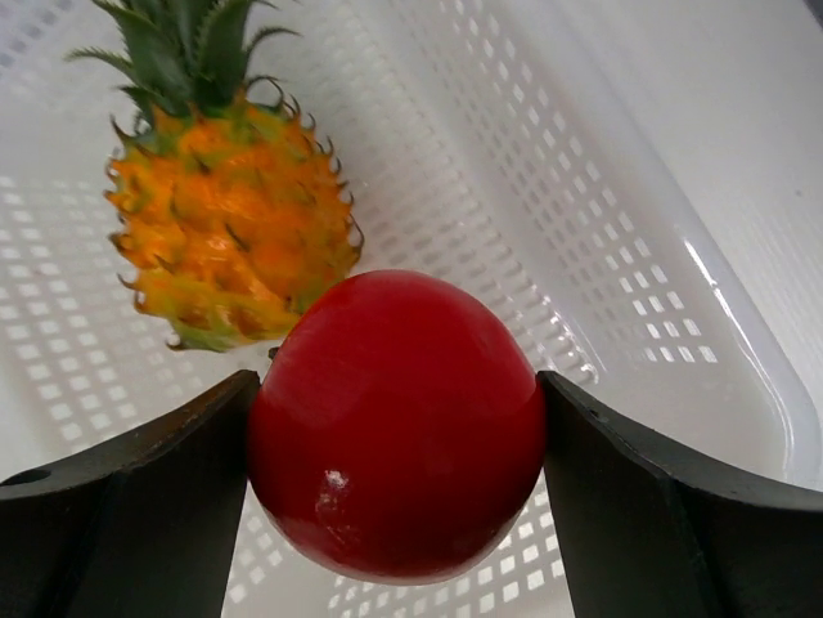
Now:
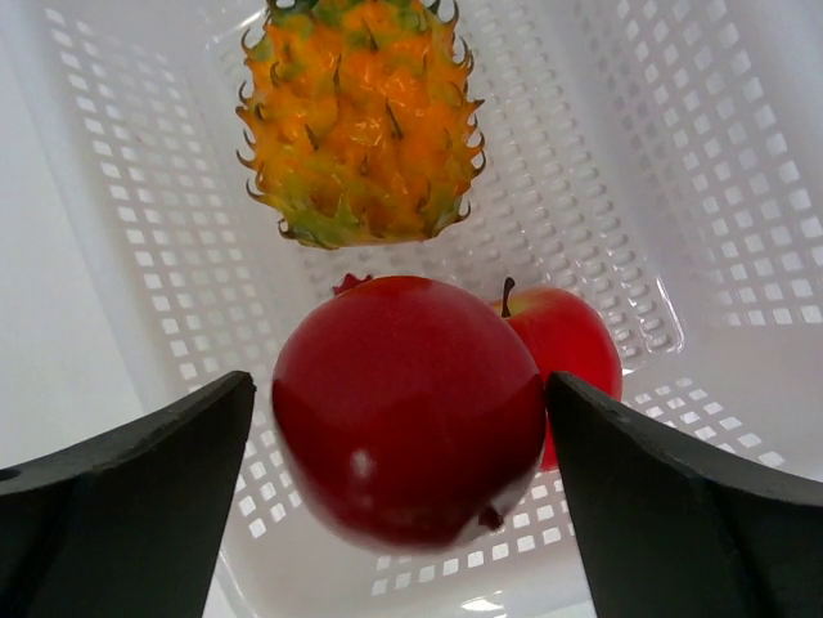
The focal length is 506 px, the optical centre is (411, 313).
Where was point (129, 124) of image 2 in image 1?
[27, 259]
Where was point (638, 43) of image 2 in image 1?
[491, 96]
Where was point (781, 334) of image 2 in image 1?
[676, 367]
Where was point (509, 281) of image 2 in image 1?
hidden
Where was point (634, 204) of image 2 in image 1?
[532, 244]
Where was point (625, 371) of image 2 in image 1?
hidden
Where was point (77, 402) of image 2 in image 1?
hidden
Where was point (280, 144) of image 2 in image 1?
[148, 269]
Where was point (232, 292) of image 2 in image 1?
[155, 398]
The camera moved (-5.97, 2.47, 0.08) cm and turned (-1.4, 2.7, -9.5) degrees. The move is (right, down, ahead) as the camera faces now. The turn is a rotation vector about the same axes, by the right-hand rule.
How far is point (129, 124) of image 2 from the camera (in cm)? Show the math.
Same point in image 1: (27, 259)
Lens distortion: small
Without the rotation = (27, 259) rotated by (1.4, -2.7, 9.5) degrees = (2, 177)
Disparity in x = 2 - 129 = -127 px
Pixels from centre = 2 - 411 = -409 px
Depth = (focal length × move right - pixels from centre × move ahead) / disparity = (506 × (-5.97) - (-409) × 0.08) / (-127) = (-3020.82 - (-32.72)) / (-127) = -2988.1 / (-127) = 23.5 cm
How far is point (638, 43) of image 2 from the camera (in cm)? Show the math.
Same point in image 1: (491, 96)
Lens distortion: small
Without the rotation = (491, 96) rotated by (1.4, -2.7, 9.5) degrees = (503, 97)
Disparity in x = 503 - 638 = -135 px
Pixels from centre = 503 - 411 = 92 px
Depth = (focal length × move right - pixels from centre × move ahead) / disparity = (506 × (-5.97) - 92 × 0.08) / (-135) = (-3020.82 - 7.36) / (-135) = -3028.18 / (-135) = 22.4 cm
